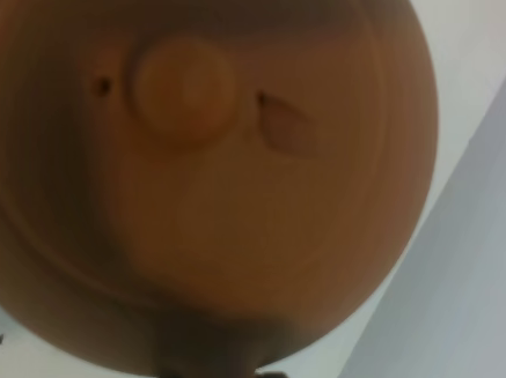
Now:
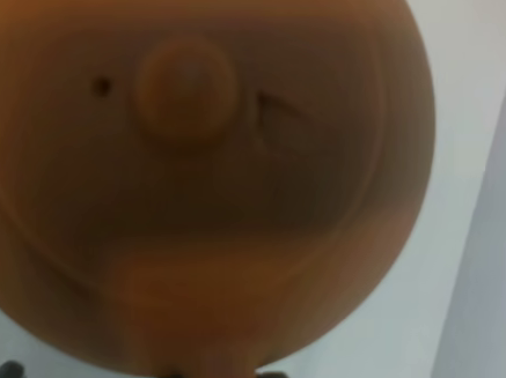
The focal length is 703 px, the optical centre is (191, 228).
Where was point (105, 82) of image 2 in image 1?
moved
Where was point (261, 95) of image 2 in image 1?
moved
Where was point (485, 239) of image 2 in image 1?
out of view
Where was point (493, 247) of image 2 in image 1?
out of view
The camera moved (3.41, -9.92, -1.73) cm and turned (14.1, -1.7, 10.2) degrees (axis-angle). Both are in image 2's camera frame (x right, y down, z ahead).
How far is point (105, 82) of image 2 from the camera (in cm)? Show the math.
Same point in image 1: it moved, so can't triangulate
Estimated depth ≈ 13.7 cm
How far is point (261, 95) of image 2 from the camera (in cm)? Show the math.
Same point in image 1: it moved, so can't triangulate
Estimated depth ≈ 13.7 cm
